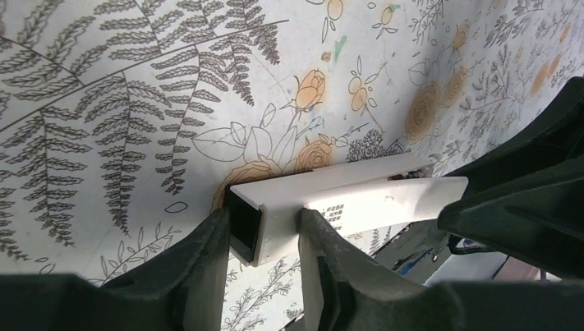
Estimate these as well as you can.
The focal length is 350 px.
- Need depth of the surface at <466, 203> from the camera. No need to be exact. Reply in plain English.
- Its depth is about 20 cm.
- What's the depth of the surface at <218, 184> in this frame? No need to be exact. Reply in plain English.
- Somewhere near 14 cm.
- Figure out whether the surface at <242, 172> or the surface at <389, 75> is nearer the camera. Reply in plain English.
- It's the surface at <242, 172>.
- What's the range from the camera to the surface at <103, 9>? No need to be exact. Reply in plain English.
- 9 cm.
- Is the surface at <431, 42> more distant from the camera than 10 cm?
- Yes.
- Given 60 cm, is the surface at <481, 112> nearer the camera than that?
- Yes.
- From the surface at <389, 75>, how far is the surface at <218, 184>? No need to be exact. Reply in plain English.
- 12 cm
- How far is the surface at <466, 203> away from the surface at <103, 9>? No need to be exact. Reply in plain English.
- They're about 19 cm apart.
